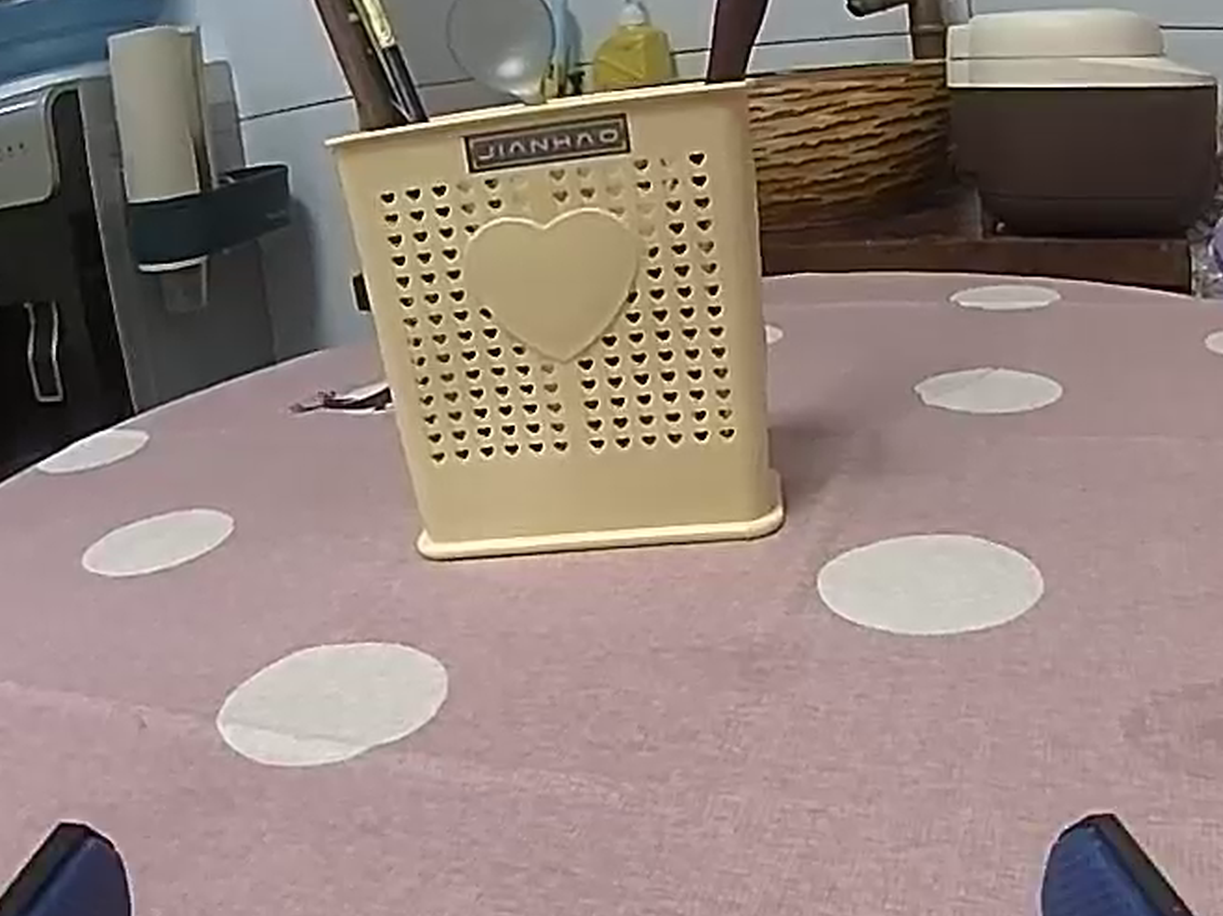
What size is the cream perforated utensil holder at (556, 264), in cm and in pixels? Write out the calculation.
Actual size ≈ 15.4 cm
Edges: (537, 109), (575, 548)
Apparent size = √((575 - 537)² + (548 - 109)²) = 441 px
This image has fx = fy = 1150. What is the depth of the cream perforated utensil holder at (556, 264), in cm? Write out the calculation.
Depth = focal length × actual size / apparent size = 1150 × 15.4 / 441 = 40.2 cm
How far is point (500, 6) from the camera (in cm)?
139.2
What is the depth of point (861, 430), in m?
0.488
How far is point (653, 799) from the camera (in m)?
0.266
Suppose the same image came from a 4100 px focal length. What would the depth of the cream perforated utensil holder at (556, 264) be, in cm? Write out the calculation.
Depth = focal length × actual size / apparent size = 4100 × 15.4 / 441 = 143.2 cm
